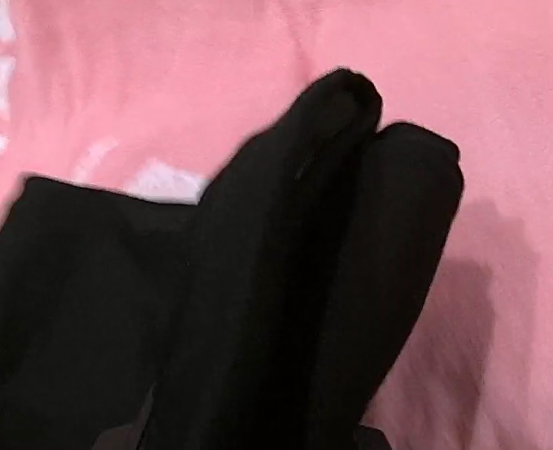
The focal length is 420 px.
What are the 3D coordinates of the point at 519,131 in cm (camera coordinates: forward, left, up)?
(21.2, -14.2, 5.9)

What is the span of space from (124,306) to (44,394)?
62 mm

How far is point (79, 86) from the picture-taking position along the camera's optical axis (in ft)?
1.731

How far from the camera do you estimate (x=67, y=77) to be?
21.30 inches

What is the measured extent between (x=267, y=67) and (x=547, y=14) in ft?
0.914

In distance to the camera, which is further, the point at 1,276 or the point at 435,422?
the point at 1,276

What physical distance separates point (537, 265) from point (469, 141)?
9.0cm

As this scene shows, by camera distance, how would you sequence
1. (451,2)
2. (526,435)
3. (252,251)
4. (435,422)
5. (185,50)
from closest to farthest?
(252,251) < (526,435) < (435,422) < (451,2) < (185,50)

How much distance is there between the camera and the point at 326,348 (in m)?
0.087

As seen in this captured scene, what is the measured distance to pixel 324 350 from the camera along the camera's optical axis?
0.087 metres

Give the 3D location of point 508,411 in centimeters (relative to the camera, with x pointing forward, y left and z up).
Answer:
(13.9, -9.7, -7.1)

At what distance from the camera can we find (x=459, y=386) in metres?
0.156

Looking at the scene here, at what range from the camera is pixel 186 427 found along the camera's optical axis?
7.0 centimetres

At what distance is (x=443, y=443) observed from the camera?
14.9 centimetres

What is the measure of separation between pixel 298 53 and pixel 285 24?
58 millimetres

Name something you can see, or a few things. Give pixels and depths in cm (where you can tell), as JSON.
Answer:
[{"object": "pink blanket", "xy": [516, 80], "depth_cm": 23.4}, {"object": "pants", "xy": [278, 318]}]

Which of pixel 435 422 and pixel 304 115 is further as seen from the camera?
pixel 435 422

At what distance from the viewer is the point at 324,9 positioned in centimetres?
42.1
